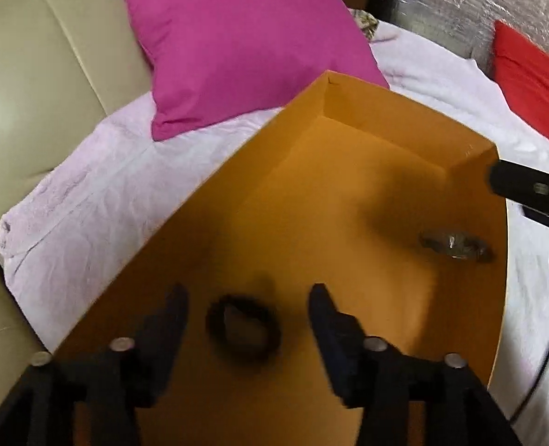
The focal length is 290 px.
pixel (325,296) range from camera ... 103 millimetres
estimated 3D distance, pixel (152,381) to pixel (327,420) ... 122 millimetres
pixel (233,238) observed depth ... 207 millimetres
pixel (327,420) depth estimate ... 136 millimetres
